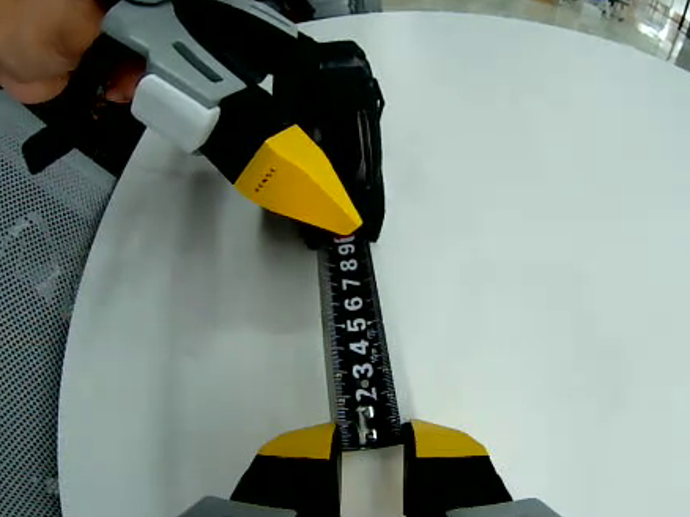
Is the surface at (x=530, y=306) nearer the camera than the surface at (x=542, y=401) is? Answer: No.
Need depth of the surface at (x=574, y=416) from the camera. Measure in inches. Round it. Answer: 4 in.
Assess if the surface at (x=476, y=424) is at a larger distance from the camera than the surface at (x=237, y=246). Answer: No.
How far away from the viewer does the surface at (x=287, y=355) sit? Measure in inches. Round it. Answer: 6 in.
Tell me the distance from the camera to the surface at (x=619, y=320). Measure in inches. Round it. Answer: 5 in.
If you measured straight from the surface at (x=237, y=246) to the surface at (x=287, y=355) with a ruler, what would you get? Measure in inches. Round it. Answer: 3 in.
